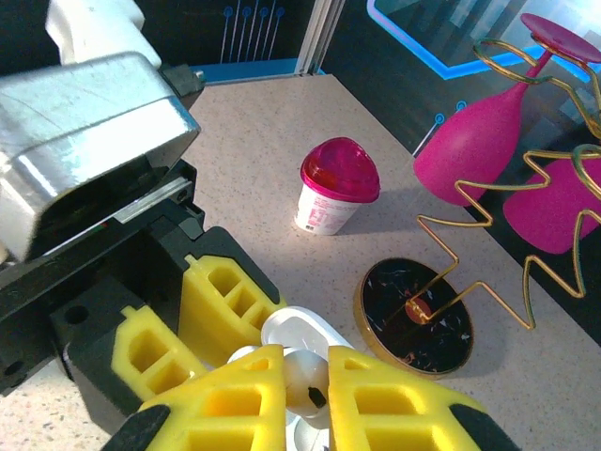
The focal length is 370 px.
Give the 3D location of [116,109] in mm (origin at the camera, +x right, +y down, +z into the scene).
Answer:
(-39, -25, 77)

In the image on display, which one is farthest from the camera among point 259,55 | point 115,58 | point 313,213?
point 259,55

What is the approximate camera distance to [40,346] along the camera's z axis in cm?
12.0

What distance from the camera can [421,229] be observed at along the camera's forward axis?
22.61 inches

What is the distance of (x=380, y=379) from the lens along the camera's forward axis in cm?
7.2

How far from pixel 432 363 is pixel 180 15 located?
631 mm

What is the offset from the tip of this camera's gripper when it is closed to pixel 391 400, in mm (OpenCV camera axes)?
(16, -1, -22)

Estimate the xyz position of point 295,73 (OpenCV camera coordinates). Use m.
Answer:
(-0.015, -0.346, 0.816)

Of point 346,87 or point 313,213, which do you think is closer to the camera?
point 313,213

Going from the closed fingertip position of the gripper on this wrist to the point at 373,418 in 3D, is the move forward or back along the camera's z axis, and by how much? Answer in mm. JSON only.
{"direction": "back", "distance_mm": 34}

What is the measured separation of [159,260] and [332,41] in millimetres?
762

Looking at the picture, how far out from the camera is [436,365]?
1.349 ft

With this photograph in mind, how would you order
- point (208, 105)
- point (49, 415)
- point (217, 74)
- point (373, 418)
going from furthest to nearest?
point (217, 74) → point (208, 105) → point (49, 415) → point (373, 418)

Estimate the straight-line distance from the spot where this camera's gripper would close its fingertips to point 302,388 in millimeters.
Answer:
6

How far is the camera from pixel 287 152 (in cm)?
59.1

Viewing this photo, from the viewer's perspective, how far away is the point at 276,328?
126 mm

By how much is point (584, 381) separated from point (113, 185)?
0.625 meters

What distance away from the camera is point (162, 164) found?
0.324 ft

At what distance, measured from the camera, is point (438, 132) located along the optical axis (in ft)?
1.267

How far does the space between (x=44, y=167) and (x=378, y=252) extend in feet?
1.576

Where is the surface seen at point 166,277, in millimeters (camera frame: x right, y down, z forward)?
(-50, 18, 137)

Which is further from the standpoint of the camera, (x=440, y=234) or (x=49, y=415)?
(x=440, y=234)

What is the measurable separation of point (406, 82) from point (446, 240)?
11.80 inches

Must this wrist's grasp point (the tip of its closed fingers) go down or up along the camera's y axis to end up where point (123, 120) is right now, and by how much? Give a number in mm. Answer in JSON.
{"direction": "up", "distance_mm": 57}

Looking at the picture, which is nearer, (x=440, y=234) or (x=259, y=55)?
(x=440, y=234)

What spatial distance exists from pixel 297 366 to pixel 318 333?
0.035 meters

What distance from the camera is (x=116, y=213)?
12.8 centimetres
